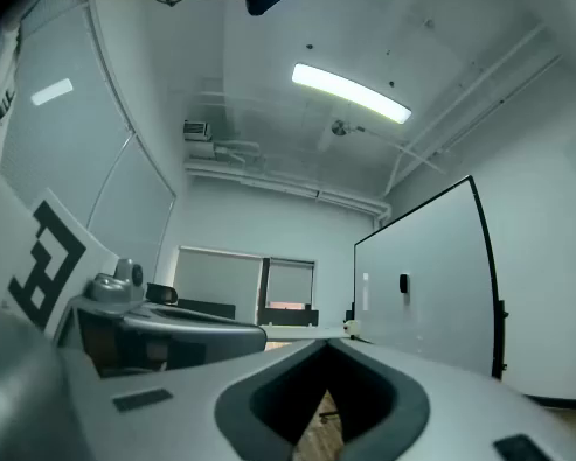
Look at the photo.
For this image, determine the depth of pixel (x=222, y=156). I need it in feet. roughly 9 ft
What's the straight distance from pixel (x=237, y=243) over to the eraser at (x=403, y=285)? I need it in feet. roughly 8 ft
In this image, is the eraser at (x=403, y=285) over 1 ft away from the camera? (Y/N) Y
